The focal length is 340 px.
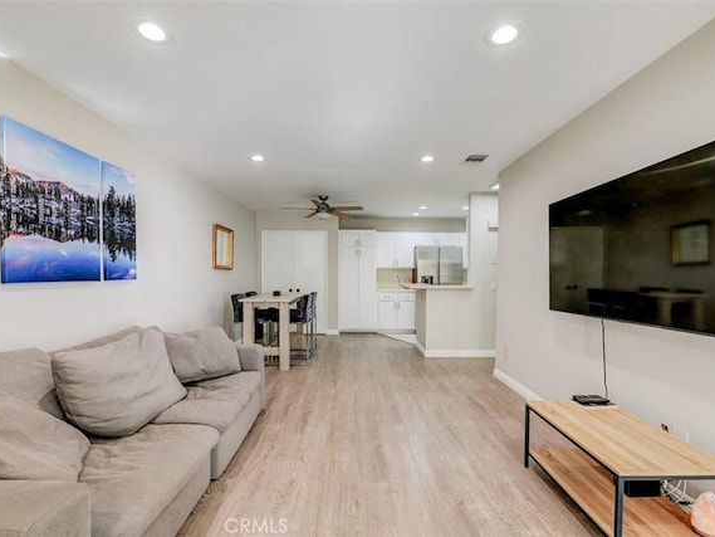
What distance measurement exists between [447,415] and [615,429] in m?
1.44

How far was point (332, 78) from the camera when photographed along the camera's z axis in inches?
82.1

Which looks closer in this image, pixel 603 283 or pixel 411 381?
pixel 603 283

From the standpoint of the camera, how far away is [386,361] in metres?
5.05

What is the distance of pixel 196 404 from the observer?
2.20m

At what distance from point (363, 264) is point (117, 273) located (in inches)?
197

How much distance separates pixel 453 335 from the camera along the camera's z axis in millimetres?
5257

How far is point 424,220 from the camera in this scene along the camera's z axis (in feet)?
25.6

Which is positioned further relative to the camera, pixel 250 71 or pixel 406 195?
pixel 406 195

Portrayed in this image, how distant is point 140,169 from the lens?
306 cm

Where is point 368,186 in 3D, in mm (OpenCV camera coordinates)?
(150, -1152, 4780)

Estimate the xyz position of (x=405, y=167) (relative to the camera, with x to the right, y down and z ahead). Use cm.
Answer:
(54, -116, 391)

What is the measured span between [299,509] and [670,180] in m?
2.60

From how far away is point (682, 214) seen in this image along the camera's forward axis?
5.54 ft

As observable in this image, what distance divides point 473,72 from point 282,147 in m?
1.85

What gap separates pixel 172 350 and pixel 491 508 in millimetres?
2389

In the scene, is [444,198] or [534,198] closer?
[534,198]

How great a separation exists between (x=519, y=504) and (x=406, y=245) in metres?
5.93

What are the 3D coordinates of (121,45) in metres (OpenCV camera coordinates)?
(-1.24, -1.17, 1.74)

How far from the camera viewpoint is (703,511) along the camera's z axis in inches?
59.9

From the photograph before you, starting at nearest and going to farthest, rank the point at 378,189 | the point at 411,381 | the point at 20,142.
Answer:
the point at 20,142, the point at 411,381, the point at 378,189

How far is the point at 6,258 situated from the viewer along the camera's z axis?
1.80m

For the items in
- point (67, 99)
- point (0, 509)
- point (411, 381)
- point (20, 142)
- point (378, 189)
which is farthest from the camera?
point (378, 189)
